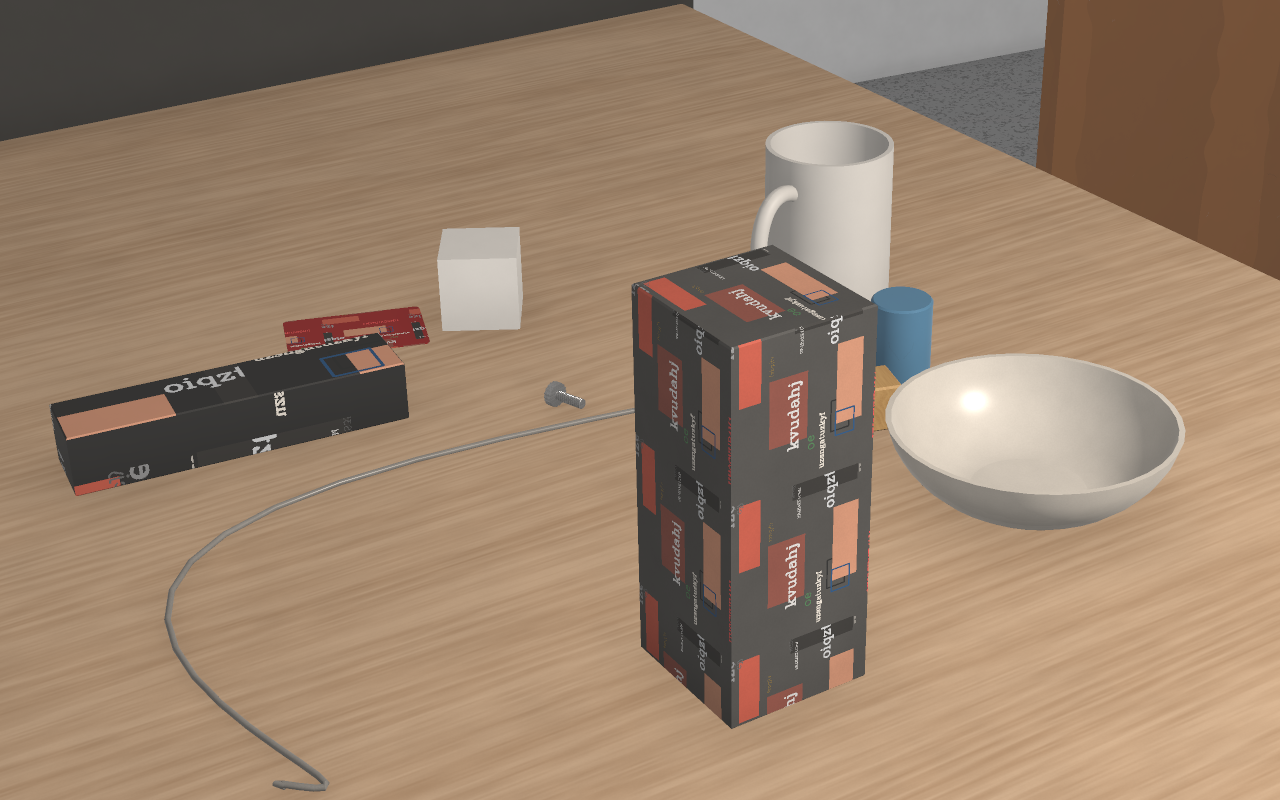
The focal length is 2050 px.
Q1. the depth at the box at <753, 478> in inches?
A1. 33.5 inches

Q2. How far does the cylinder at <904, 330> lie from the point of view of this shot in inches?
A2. 45.8 inches

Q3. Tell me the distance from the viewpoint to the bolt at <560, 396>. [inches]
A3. 46.1 inches

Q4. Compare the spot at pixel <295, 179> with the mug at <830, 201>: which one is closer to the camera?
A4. The mug at <830, 201>

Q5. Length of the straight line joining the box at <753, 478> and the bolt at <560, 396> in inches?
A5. 13.1 inches

